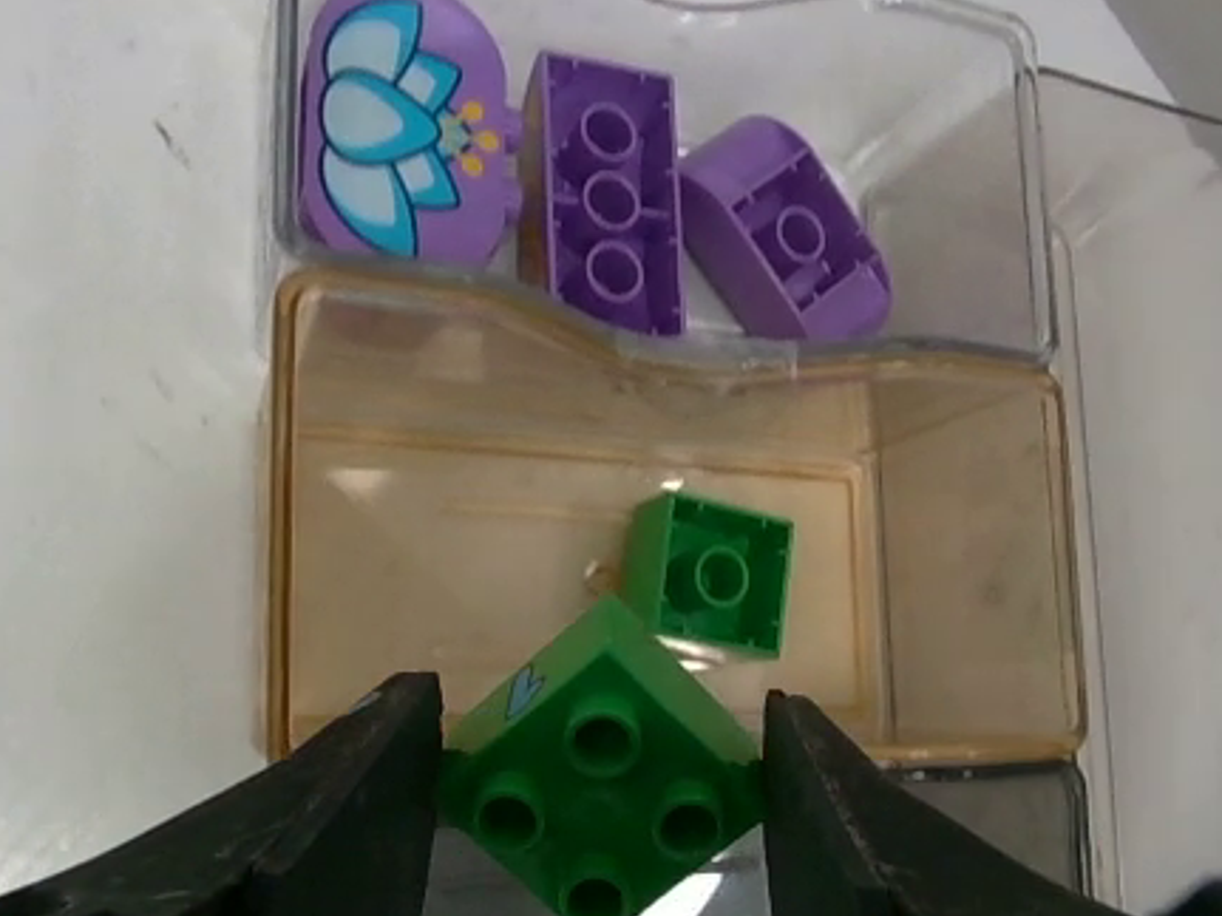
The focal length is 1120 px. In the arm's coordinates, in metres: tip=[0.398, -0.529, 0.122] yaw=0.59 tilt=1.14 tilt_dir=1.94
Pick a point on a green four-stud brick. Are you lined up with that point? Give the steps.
Green four-stud brick: pixel (602, 806)
Where the gripper would land if lowered straight down: (598, 713)
Offset right in the picture ≈ -0.004 m
Offset up in the picture ≈ -0.013 m
Picture right, in the arm's axes = (cos(yaw), sin(yaw)) = (cos(0.59), sin(0.59)) = (0.831, 0.556)
Picture up, in the arm's axes = (-sin(yaw), cos(yaw)) = (-0.556, 0.831)
Move = offset right × picture right + offset up × picture up = -0.004 × (0.831, 0.556) + (-0.013) × (-0.556, 0.831) = (0.004, -0.013) m
Target = tip + move = (0.398, -0.529) + (0.004, -0.013) = (0.402, -0.542) m
Length of the move = √(0.004² + (-0.013)²) = 0.014 m
Lined up (within 0.02 m)? 0.014 < 0.02, so yes
